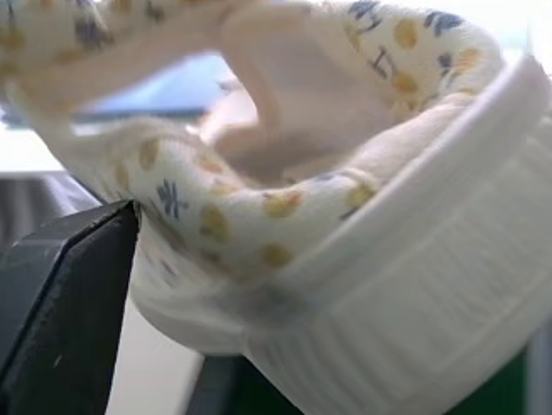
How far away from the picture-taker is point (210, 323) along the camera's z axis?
105 mm

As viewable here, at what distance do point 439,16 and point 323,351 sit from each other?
54mm

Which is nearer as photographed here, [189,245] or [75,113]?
[189,245]

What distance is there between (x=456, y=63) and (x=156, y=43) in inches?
2.38

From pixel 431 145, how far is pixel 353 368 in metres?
0.03

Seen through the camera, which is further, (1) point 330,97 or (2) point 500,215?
(1) point 330,97

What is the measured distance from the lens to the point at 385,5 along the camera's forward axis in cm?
11.1

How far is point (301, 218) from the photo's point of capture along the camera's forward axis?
0.273ft

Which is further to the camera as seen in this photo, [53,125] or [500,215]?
[53,125]

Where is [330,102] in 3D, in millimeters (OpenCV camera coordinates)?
(10, -20, 125)

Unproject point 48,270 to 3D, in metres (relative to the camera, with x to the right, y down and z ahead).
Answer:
(-0.025, 0.007, 0.076)

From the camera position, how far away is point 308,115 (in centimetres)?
12.8

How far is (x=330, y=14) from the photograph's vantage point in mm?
127

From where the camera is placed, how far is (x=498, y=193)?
3.24 inches

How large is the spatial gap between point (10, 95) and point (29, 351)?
72mm

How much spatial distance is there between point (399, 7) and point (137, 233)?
0.183ft

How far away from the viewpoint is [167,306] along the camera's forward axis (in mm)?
114

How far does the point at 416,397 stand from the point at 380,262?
0.02 metres

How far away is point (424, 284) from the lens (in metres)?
0.08

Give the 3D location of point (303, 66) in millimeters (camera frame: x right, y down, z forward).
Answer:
(5, -27, 127)

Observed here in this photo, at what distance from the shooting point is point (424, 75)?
104 mm
